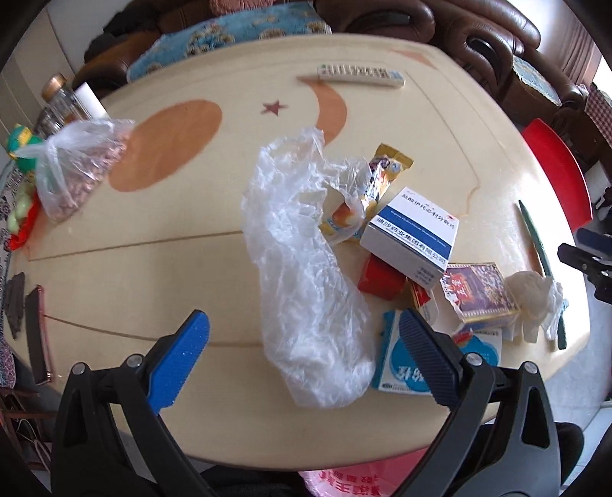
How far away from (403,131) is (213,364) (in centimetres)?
33.2

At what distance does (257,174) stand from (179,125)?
0.833ft

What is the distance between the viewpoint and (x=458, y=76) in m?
0.34

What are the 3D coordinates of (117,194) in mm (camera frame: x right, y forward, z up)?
(-267, 248, 73)

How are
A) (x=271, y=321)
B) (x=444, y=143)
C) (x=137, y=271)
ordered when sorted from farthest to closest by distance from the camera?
(x=444, y=143) > (x=137, y=271) > (x=271, y=321)

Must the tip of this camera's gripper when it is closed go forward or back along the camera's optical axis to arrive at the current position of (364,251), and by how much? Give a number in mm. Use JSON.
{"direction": "forward", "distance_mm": 70}

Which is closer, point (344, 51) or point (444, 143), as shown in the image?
point (444, 143)

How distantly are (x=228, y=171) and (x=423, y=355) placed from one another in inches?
9.72

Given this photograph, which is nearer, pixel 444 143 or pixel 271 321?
pixel 271 321

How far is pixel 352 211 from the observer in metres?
0.19

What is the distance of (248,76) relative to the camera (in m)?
0.33

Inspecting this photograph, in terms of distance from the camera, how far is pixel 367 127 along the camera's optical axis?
0.860 ft

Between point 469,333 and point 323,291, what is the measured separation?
0.12 m

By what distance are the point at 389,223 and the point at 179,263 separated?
7.43 inches

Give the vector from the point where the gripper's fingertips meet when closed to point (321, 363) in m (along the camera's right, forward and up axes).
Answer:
(0.010, 0.002, -0.038)

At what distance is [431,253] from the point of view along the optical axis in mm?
140

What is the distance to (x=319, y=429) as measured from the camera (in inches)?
5.73

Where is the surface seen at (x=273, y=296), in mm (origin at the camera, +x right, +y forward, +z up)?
(-19, 135, -29)

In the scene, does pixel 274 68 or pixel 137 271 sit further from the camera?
pixel 274 68

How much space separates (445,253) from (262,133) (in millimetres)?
242

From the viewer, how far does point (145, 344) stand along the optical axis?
0.571 feet

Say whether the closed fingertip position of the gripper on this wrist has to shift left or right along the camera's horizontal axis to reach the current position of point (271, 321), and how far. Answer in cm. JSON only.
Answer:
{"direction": "left", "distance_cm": 2.1}

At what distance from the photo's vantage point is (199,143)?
26.7cm

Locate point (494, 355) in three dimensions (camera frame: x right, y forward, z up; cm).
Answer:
(15.9, 13.4, -9.2)

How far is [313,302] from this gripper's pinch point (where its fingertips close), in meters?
0.007

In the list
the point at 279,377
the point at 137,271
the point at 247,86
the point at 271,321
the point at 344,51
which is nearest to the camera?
the point at 271,321

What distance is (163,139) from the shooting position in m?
0.28
